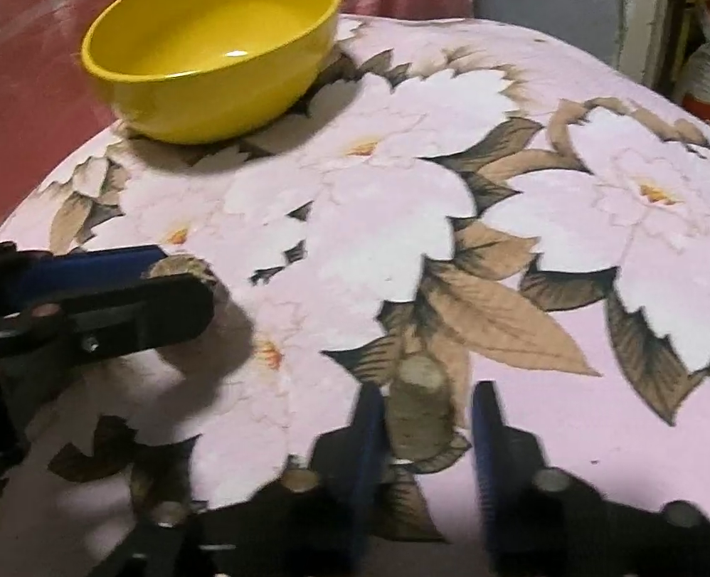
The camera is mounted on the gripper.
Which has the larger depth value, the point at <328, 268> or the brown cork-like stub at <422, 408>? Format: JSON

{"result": "point at <328, 268>"}

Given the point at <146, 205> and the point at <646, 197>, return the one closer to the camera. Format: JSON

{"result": "point at <646, 197>"}

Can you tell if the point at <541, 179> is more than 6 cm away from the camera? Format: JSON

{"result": true}

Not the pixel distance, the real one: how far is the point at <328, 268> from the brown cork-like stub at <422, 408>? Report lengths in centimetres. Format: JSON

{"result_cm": 6.0}

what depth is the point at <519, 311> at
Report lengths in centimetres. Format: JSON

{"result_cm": 12.8}

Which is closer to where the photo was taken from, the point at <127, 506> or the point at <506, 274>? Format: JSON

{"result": "point at <127, 506>"}

